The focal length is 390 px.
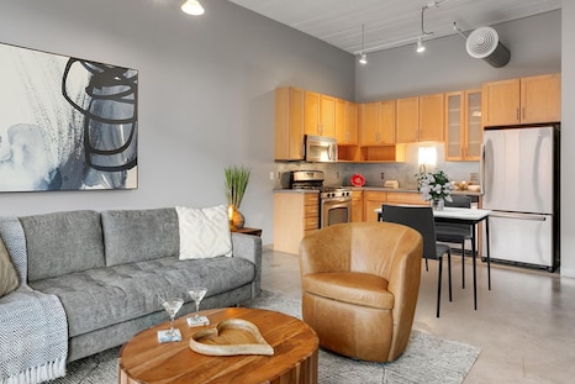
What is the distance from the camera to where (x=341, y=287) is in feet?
8.02

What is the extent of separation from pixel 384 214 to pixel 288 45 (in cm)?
361

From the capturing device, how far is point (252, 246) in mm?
3373

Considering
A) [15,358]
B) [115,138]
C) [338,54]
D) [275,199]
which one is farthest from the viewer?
[338,54]

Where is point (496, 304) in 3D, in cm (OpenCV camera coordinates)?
(190, 101, 338)

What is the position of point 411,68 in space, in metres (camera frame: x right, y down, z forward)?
(2.16, -2.14, 6.45)

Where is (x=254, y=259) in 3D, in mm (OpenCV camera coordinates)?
(-268, 578, 3368)

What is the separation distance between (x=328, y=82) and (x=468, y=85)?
2319 mm

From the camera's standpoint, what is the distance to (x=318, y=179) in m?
6.19

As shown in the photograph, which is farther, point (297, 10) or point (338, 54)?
point (338, 54)

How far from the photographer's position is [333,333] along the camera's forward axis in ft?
8.15

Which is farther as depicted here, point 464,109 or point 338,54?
point 338,54

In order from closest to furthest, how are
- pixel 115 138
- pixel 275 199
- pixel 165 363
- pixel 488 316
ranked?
pixel 165 363 → pixel 488 316 → pixel 115 138 → pixel 275 199

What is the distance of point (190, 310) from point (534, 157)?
420cm

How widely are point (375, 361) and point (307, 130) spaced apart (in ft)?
13.4

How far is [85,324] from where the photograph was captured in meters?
2.34

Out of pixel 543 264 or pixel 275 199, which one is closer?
pixel 543 264

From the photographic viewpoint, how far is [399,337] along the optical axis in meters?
2.34

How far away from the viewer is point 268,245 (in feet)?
19.1

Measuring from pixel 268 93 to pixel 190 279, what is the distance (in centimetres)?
352

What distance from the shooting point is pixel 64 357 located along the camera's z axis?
2.25 m

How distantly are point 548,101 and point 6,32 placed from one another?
19.0 feet

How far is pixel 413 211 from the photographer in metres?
3.28
